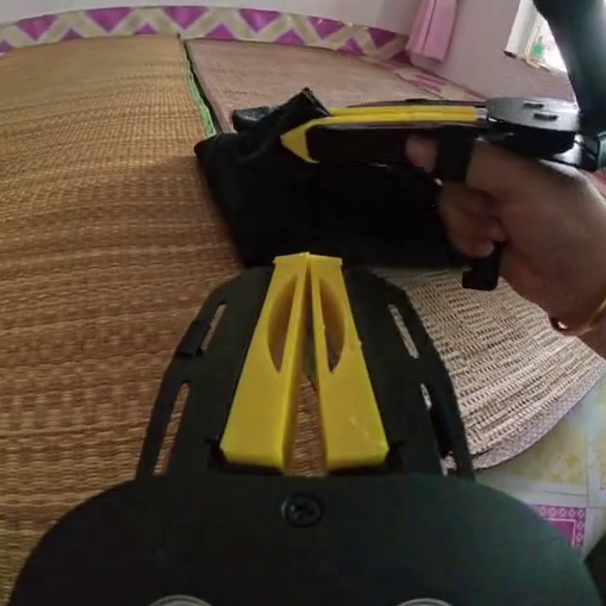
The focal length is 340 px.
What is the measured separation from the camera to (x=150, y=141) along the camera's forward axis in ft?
1.963

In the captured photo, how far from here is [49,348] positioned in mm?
281

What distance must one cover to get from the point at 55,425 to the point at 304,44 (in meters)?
3.178

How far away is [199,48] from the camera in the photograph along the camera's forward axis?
163.6 centimetres

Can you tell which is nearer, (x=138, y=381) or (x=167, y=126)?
(x=138, y=381)

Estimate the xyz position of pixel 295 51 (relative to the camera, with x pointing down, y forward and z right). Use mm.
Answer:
(-1807, 2005, -65)

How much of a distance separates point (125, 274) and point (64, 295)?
76 mm

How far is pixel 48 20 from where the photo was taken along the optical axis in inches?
58.81

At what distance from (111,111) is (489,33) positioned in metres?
2.876

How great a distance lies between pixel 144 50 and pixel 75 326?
74.07 inches

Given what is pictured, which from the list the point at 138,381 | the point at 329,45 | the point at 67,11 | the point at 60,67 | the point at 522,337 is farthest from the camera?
the point at 329,45

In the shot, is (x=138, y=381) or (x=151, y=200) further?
(x=151, y=200)

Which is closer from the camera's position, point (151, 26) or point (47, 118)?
point (47, 118)

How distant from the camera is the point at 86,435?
0.791 feet

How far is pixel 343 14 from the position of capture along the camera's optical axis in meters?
2.244

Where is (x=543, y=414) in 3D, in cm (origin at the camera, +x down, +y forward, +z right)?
(14.1, 32.8, 27.8)

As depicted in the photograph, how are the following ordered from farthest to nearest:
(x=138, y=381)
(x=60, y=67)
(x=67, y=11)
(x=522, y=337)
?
(x=67, y=11), (x=60, y=67), (x=522, y=337), (x=138, y=381)

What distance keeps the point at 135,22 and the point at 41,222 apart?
8.521ft

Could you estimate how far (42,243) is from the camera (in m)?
0.365

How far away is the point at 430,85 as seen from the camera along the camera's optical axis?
1913mm

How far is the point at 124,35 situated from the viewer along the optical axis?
6.013ft

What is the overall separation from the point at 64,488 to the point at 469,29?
11.232 ft

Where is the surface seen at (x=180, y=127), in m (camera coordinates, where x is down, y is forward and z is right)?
(-0.386, 0.664, -0.283)
